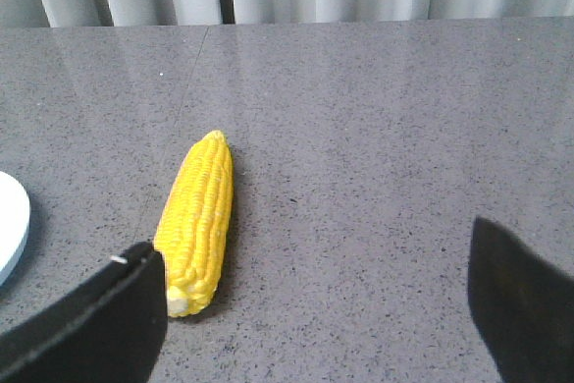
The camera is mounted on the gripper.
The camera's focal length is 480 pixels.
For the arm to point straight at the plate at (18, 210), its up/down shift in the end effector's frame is 112 millimeters down.
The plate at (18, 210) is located 347 millimeters from the end effector's fingertips.
